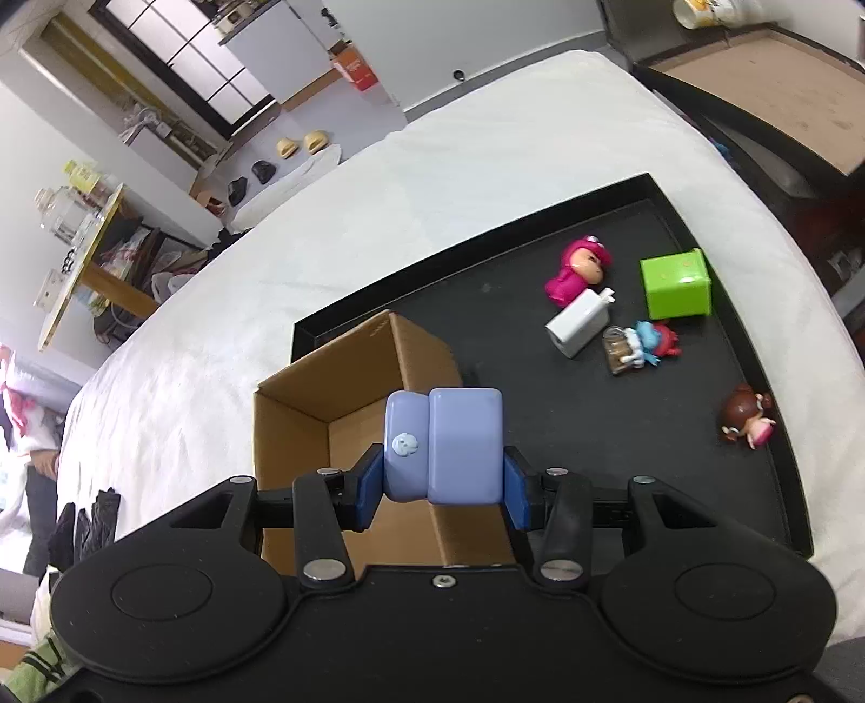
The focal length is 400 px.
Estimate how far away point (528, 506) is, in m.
0.091
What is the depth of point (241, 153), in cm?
206.5
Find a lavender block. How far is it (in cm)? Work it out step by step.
Pixel: (446, 446)
Opposite edges: (465, 506), (467, 389)
Size in pixels = √((467 - 465)² + (506 - 389)²) = 117 px
Physical size ≈ 3.6 cm
Depth = focal length · physical size / size in pixels = 400 · 3.6 / 117 = 12.3 cm
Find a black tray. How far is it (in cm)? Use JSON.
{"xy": [541, 379], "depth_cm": 29.3}
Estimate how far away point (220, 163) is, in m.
2.219
